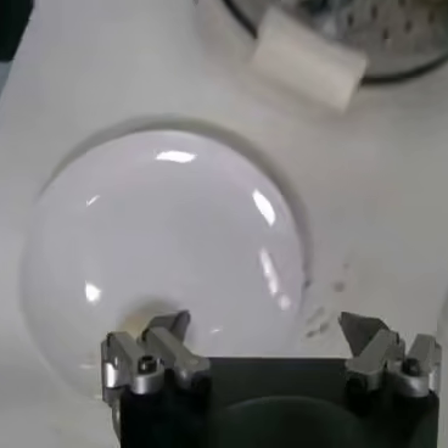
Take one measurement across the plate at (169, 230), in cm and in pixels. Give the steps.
Actual size ≈ 30.3 cm
Opposite edges: (23, 280), (295, 225)
Size in pixels = √((295 - 23)² + (280 - 225)²) = 278 px
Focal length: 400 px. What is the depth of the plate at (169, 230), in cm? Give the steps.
Distance = focal length × actual size / size in pixels = 400 × 30.3 / 278 = 43.6 cm
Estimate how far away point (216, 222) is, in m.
0.45
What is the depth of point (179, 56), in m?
0.45
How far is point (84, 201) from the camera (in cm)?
42.9
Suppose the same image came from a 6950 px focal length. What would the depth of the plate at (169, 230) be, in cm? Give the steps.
Distance = focal length × actual size / size in pixels = 6950 × 30.3 / 278 = 757.5 cm
